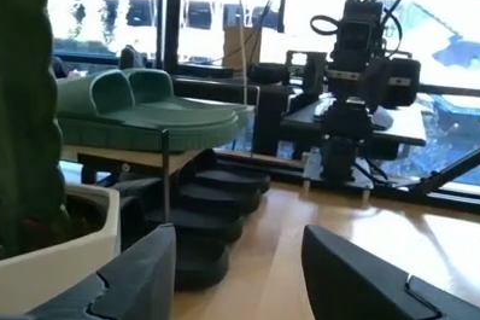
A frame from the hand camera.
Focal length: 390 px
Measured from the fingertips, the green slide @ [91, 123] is 284 mm away.
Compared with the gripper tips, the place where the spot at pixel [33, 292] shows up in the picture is lower.
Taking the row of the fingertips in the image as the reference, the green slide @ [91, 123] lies above it.
